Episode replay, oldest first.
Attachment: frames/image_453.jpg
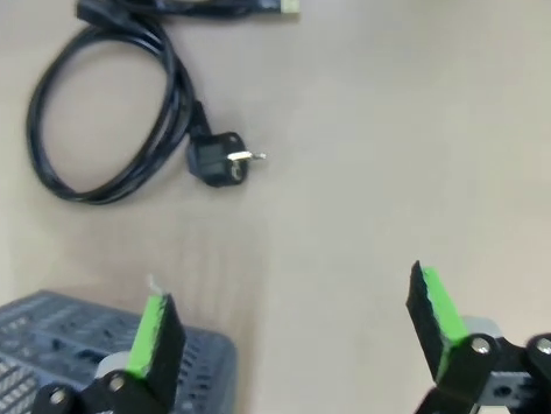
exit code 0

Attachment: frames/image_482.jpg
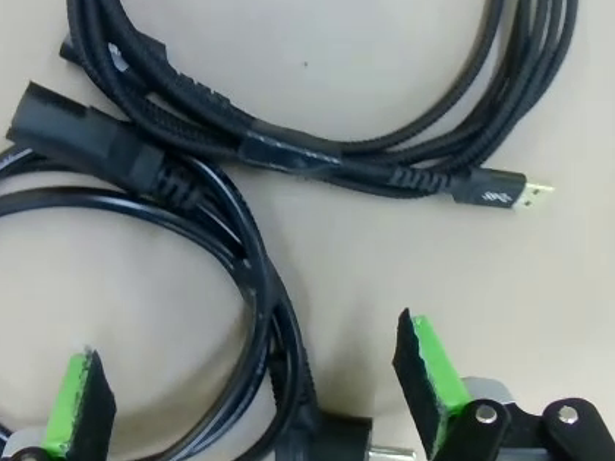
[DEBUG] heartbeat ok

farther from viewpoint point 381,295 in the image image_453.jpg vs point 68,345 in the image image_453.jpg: point 381,295 in the image image_453.jpg
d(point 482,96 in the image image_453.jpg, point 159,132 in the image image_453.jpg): 24.0 cm
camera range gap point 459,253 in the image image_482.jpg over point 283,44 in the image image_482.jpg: 2.9 cm
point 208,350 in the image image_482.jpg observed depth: 19.1 cm
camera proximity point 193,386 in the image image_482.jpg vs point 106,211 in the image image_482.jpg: point 106,211 in the image image_482.jpg
